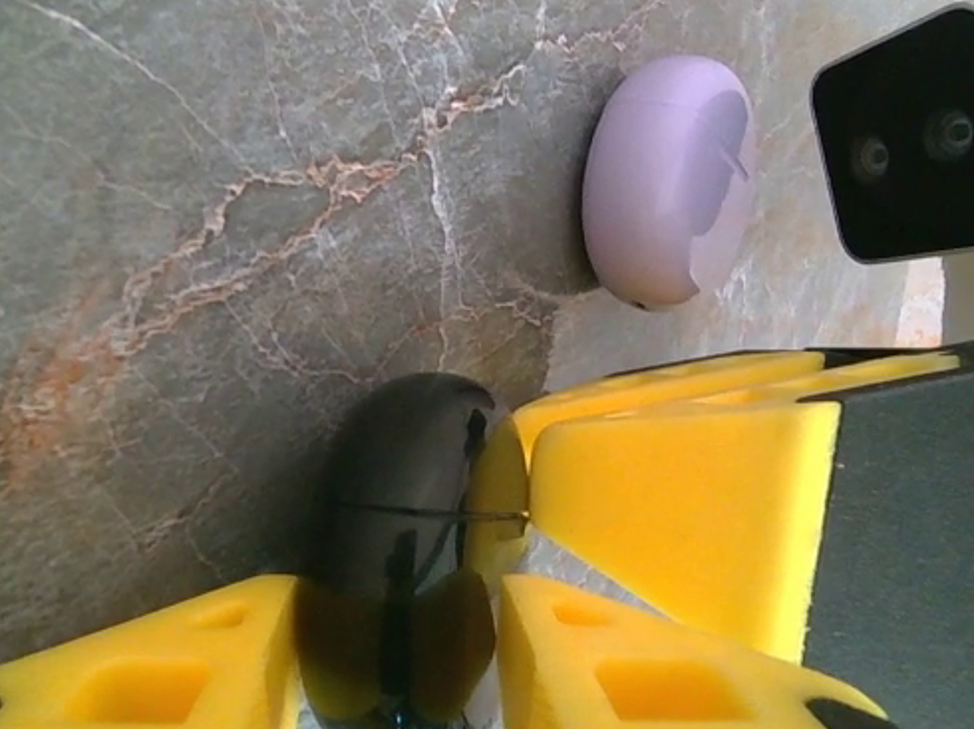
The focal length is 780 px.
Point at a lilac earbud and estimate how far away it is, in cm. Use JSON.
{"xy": [668, 191], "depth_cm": 13.5}
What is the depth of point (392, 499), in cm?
8.5
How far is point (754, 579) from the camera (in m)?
0.094
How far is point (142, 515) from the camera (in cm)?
8.7
